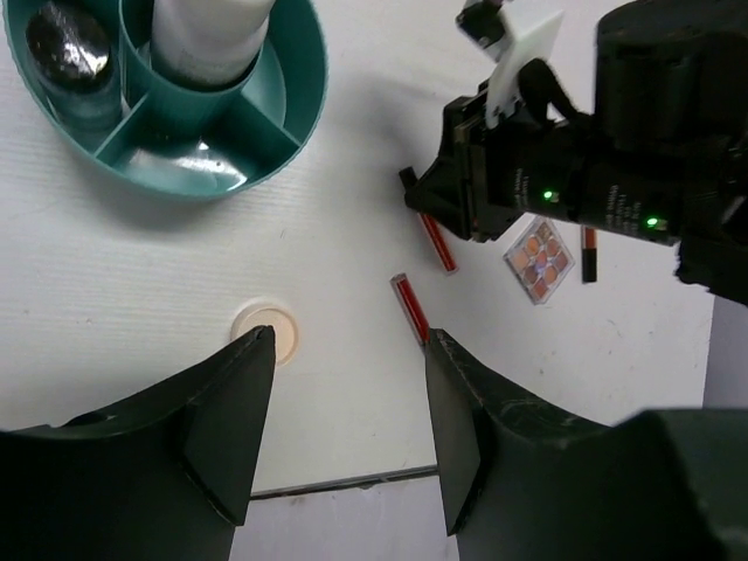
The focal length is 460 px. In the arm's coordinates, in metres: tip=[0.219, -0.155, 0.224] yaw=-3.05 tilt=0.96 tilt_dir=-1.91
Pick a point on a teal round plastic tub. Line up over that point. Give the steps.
Teal round plastic tub: pixel (182, 143)
Going straight down, the gripper lands at: (212, 297)
Error right in the image ≈ -0.022 m
Error up in the image ≈ 0.104 m
Image right, in the arm's axes = (cos(yaw), sin(yaw)) = (cos(-3.05), sin(-3.05)) = (-0.996, -0.091)
Image up, in the arm's axes = (-sin(yaw), cos(yaw)) = (0.091, -0.996)
Move = error right · image right + error up · image up = -0.022 · (-0.996, -0.091) + 0.104 · (0.091, -0.996) = (0.031, -0.102) m
Goal = tip + move = (0.219, -0.155) + (0.031, -0.102) = (0.250, -0.257) m
Length of the move = √(0.031² + (-0.102)²) = 0.107 m
Lined up before moving (within 0.02 m)? 0.107 ≥ 0.02, so no
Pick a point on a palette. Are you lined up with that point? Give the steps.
Palette: pixel (541, 262)
Going straight down, the gripper lands at: (212, 297)
Error right in the image ≈ 0.331 m
Error up in the image ≈ 0.026 m
Image right, in the arm's axes = (cos(yaw), sin(yaw)) = (cos(-3.05), sin(-3.05)) = (-0.996, -0.091)
Image up, in the arm's axes = (-sin(yaw), cos(yaw)) = (0.091, -0.996)
Move = error right · image right + error up · image up = 0.331 · (-0.996, -0.091) + 0.026 · (0.091, -0.996) = (-0.327, -0.056) m
Goal = tip + move = (0.219, -0.155) + (-0.327, -0.056) = (-0.108, -0.211) m
Length of the move = √((-0.327)² + (-0.056)²) = 0.332 m
Lined up (within 0.02 m)? 0.332 ≥ 0.02, so no
